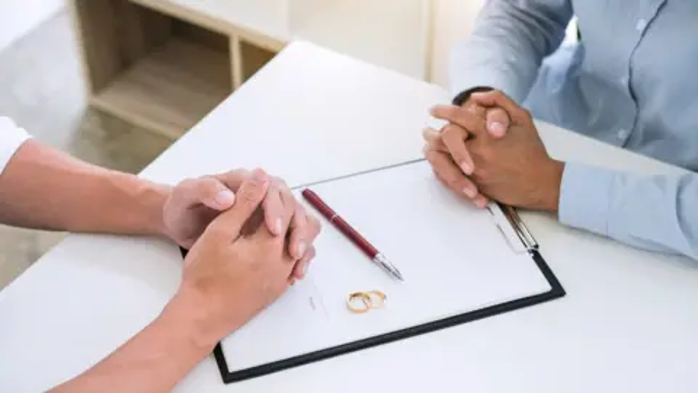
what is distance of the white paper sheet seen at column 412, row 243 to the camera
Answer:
~1.32m
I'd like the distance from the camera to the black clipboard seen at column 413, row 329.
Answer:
~1.24m
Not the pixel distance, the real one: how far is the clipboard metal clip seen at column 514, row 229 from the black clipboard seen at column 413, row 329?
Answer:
~0.16m
